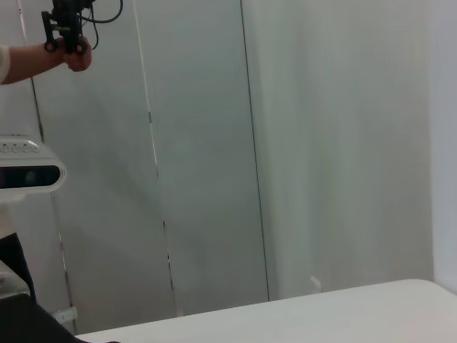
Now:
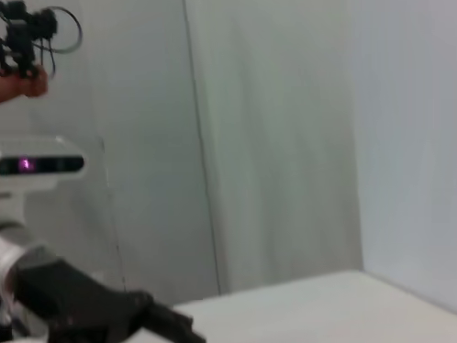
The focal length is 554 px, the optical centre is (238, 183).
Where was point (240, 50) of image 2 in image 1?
[297, 20]
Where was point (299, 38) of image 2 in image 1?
[365, 6]
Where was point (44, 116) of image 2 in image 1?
[91, 88]
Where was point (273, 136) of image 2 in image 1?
[330, 115]
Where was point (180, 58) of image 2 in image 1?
[232, 28]
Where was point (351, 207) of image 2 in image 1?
[418, 200]
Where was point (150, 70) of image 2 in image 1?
[200, 41]
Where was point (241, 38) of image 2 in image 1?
[299, 7]
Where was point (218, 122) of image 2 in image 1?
[271, 98]
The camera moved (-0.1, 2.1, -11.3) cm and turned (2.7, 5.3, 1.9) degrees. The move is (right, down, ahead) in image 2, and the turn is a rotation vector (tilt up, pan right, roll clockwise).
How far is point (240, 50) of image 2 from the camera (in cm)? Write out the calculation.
In image 1: (297, 20)
Lens distortion: small
With the camera's turn undone = (297, 20) rotated by (-2.7, -5.3, -1.9) degrees = (240, 48)
Disparity in y = 48 - 50 = -2 px, too small to triangulate
Estimated depth ≈ 161.8 cm
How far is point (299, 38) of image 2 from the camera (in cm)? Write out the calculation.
In image 1: (365, 6)
Lens distortion: small
With the camera's turn undone = (365, 6) rotated by (-2.7, -5.3, -1.9) degrees = (305, 34)
Disparity in x = 305 - 299 = 6 px, too small to triangulate
Estimated depth ≈ 128.3 cm
